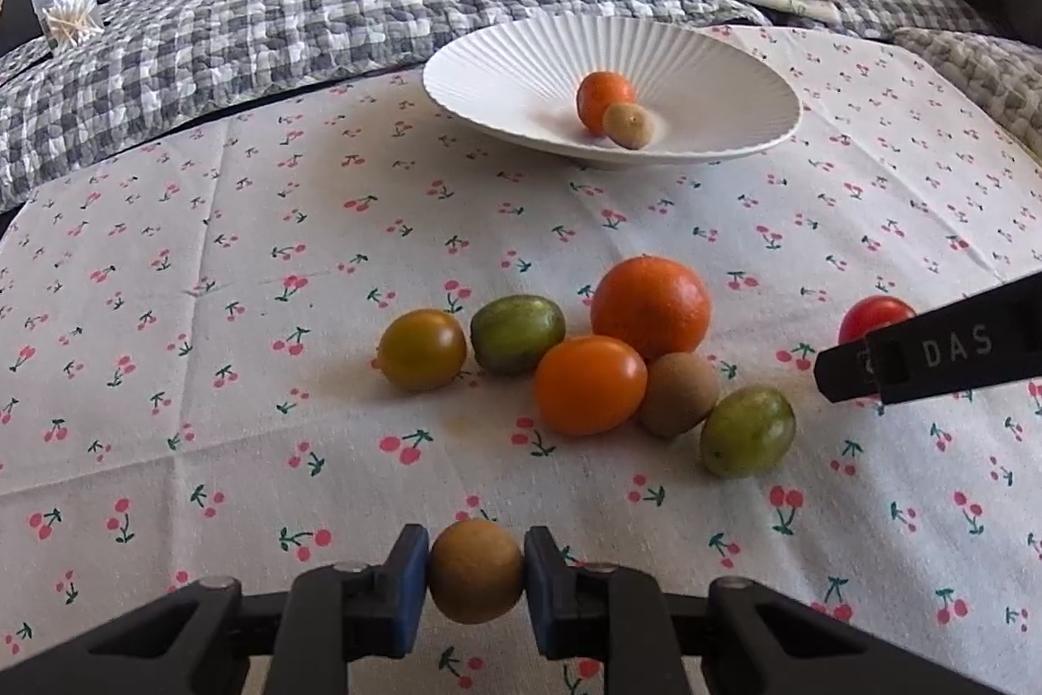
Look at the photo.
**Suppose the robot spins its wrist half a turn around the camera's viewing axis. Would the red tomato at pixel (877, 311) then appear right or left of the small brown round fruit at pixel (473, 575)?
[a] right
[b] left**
b

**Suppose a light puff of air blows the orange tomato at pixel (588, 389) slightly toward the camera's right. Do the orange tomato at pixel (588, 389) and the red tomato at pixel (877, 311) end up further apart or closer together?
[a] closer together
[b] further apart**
a

